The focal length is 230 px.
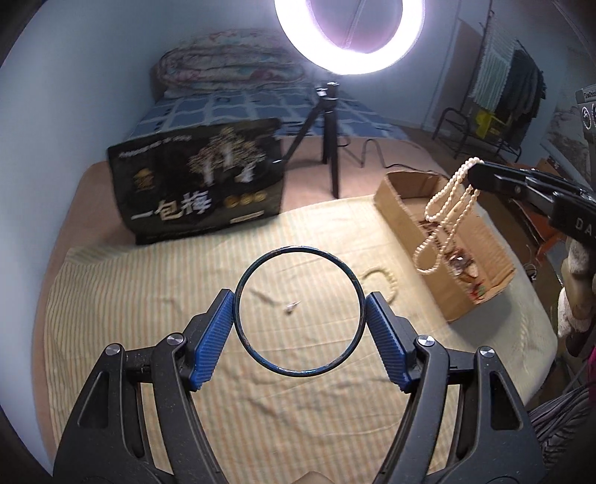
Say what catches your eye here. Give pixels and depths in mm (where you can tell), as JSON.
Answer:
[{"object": "thin dark blue bangle", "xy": [257, 352]}, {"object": "cardboard box", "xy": [469, 294], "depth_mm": 214}, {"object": "pearl necklace", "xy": [447, 212]}, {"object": "striped cloth", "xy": [130, 298], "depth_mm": 223}, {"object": "small pearl bracelet", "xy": [387, 283]}, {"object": "tiny earring", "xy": [291, 306], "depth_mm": 258}]

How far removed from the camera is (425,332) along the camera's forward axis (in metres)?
0.246

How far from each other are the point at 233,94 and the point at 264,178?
0.810m

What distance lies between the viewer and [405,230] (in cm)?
31.7

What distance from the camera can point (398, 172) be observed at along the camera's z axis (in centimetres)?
37.0

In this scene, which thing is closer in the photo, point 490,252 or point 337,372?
point 337,372

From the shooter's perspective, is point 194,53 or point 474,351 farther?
point 194,53

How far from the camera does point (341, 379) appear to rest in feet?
0.671

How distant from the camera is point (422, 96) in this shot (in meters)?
1.588

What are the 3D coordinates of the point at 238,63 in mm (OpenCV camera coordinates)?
(-270, -772, 790)

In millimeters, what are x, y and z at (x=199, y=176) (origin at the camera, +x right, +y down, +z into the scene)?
(-126, -74, 265)

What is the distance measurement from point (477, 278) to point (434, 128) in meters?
2.209

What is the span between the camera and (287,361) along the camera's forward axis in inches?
8.44

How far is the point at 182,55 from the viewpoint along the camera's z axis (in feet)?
2.171

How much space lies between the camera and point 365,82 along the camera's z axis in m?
1.450

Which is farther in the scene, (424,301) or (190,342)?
(424,301)

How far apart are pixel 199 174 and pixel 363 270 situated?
0.250m

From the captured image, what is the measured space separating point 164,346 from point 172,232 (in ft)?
0.851
